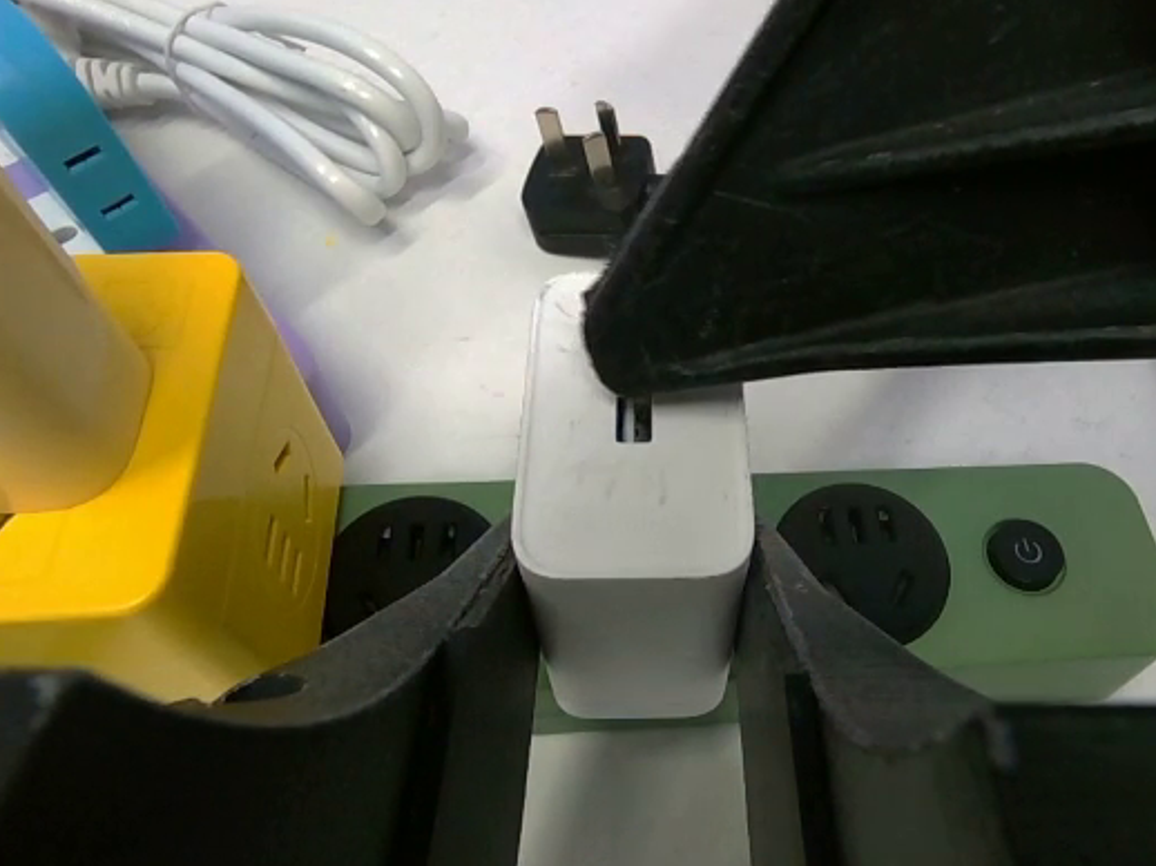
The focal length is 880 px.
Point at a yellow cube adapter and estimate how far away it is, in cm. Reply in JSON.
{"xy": [143, 451], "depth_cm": 11.3}
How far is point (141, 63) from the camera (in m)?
0.265
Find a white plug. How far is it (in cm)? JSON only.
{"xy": [634, 503], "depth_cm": 11.3}
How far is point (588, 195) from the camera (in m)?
0.247
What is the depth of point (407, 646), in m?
0.087
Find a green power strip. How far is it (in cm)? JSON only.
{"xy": [1085, 637], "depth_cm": 17.3}
